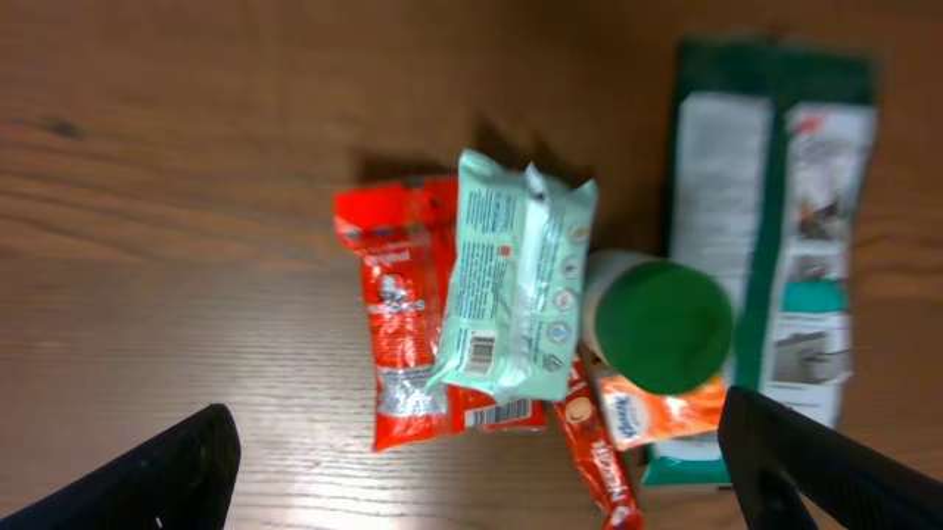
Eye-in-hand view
How far in front of the end effector tip, along its axis, is the wipes pack at (525,215)?
A) 0.25 m
B) 0.17 m
Answer:
B) 0.17 m
Is the wipes pack at (525,215) left or right of the gripper, and by how much?
A) 0.03 m to the left
B) 0.03 m to the right
Answer:
B) 0.03 m to the right
Gripper needs to face the red packet at (597,463). What's the shift across and up/down?
A) 0.09 m to the right, 0.19 m up
B) 0.09 m to the left, 0.19 m up
C) 0.09 m to the left, 0.19 m down
D) 0.09 m to the right, 0.19 m down
Answer:
D) 0.09 m to the right, 0.19 m down
Before grasping the green lid, should you move the gripper right?
A) No
B) Yes
Answer:
B) Yes
How far in the gripper's pointing direction does the green lid lie beyond the fingertips?
A) 0.13 m
B) 0.19 m
C) 0.09 m
D) 0.27 m
Answer:
A) 0.13 m
How far forward until the jaws are level with the red packet at (597,463)?
A) 0.17 m
B) 0.09 m
Answer:
A) 0.17 m
